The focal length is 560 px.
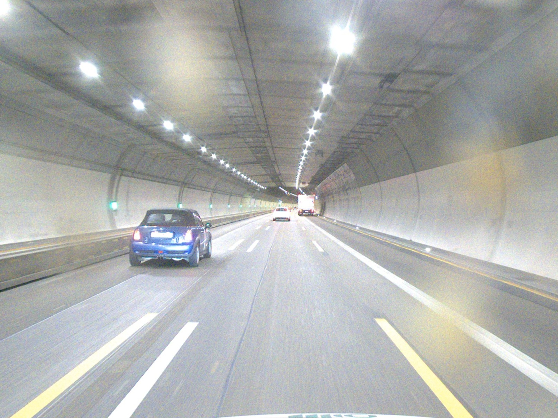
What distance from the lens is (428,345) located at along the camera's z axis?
20.7 ft

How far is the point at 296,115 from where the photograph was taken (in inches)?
952

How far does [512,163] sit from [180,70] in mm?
9571

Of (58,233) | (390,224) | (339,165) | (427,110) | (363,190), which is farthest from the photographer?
(339,165)

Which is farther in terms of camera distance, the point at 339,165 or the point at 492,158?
the point at 339,165

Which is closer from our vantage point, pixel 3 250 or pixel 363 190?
pixel 3 250

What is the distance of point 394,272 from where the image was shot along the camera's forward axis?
13.2 m

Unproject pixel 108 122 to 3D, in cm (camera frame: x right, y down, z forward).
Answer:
(-720, -348, 2414)

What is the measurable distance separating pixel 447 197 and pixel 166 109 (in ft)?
37.2

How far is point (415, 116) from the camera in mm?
20846

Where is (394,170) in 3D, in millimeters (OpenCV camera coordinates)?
(6125, -1936, 29678)

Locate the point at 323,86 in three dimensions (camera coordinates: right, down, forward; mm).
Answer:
(1367, -3576, 17198)

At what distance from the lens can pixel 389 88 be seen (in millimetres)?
17583

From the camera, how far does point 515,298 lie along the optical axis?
949cm

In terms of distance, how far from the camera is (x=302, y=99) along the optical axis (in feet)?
67.3

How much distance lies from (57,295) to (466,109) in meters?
12.1

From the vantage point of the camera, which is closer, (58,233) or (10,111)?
(10,111)

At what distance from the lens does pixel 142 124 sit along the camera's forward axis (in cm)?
2557

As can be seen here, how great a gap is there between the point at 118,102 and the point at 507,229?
44.8ft

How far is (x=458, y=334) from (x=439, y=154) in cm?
1492

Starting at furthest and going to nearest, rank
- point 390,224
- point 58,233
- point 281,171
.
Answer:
1. point 281,171
2. point 390,224
3. point 58,233

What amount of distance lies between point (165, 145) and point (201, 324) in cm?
2576

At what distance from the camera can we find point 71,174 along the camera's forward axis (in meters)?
25.8
